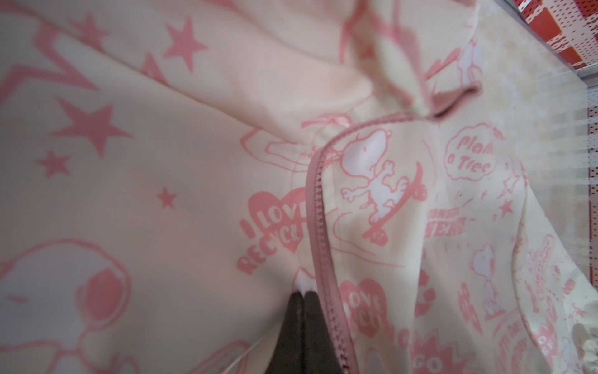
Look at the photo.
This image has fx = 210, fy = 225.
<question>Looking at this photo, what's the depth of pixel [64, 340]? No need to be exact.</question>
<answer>6 cm.</answer>
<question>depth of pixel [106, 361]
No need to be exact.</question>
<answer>7 cm.</answer>
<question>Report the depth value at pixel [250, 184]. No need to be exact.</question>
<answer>9 cm.</answer>
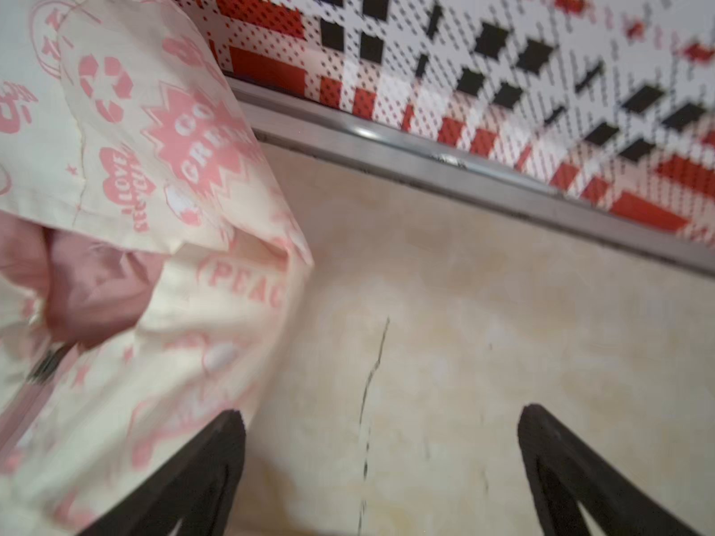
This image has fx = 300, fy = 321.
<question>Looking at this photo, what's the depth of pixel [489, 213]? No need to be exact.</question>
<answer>24 cm.</answer>
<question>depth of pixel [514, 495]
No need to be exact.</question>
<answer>19 cm.</answer>
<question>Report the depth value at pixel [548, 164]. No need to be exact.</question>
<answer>25 cm.</answer>
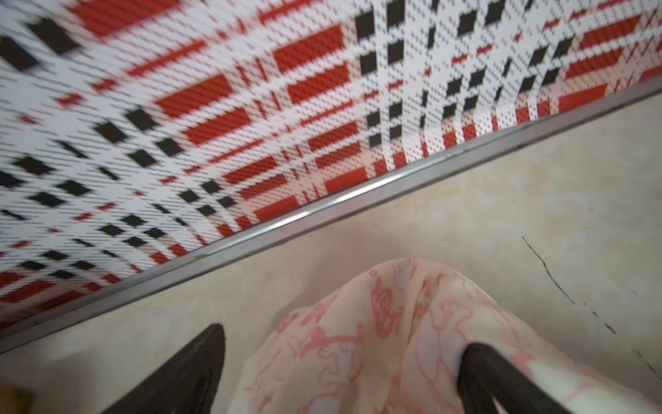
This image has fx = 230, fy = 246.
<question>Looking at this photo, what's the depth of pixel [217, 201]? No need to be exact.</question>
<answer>33 cm.</answer>
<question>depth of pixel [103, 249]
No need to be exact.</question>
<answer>33 cm.</answer>
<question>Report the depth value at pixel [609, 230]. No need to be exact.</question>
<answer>23 cm.</answer>
